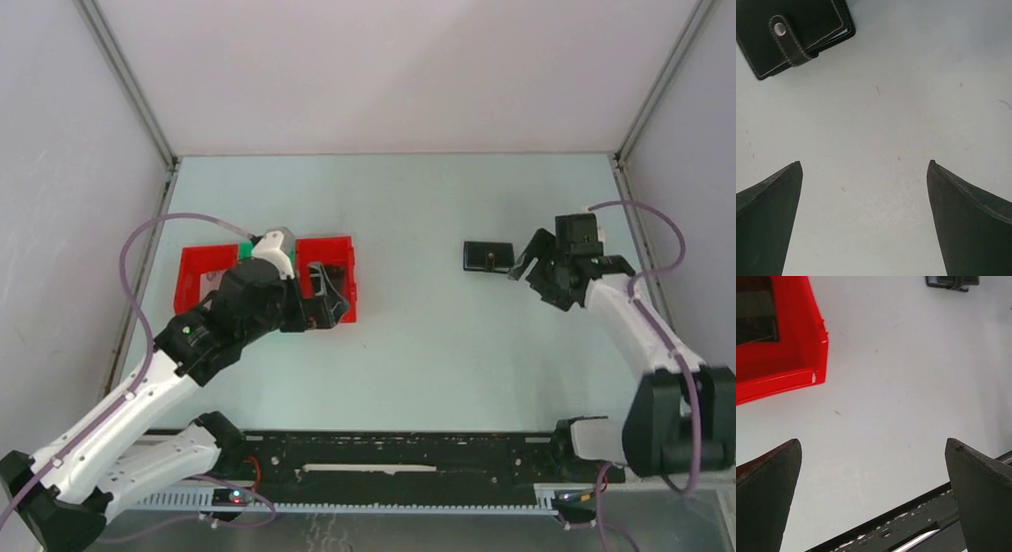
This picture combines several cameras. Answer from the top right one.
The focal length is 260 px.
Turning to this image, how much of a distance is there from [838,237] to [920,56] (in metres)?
0.225

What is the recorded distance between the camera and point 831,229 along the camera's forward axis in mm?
304

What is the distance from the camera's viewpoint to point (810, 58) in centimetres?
21.4

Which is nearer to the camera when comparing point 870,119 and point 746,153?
point 870,119

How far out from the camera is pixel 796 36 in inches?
7.93

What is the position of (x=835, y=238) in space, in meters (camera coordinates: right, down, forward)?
(-0.047, 0.122, 0.308)

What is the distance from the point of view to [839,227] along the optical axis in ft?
0.980

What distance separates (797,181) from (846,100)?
0.390ft

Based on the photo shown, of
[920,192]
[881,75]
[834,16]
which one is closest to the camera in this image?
[834,16]

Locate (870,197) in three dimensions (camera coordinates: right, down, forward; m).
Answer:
(-0.003, 0.062, 0.269)

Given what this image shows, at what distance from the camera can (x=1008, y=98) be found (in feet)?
0.643

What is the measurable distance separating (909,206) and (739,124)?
0.695ft

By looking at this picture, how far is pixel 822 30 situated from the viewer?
0.194 metres

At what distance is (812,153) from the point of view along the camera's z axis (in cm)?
27.3

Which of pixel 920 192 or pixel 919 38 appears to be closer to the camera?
pixel 919 38

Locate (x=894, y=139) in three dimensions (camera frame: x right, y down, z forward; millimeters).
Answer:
(19, 2, 237)

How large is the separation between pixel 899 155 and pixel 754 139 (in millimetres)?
172

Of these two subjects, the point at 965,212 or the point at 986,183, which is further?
the point at 986,183

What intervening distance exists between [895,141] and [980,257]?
0.160 m

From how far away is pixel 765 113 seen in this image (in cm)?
27.5

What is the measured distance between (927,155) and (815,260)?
0.710ft

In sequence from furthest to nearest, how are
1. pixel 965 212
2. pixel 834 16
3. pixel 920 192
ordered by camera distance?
pixel 920 192 > pixel 834 16 > pixel 965 212

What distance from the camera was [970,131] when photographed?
0.214 meters
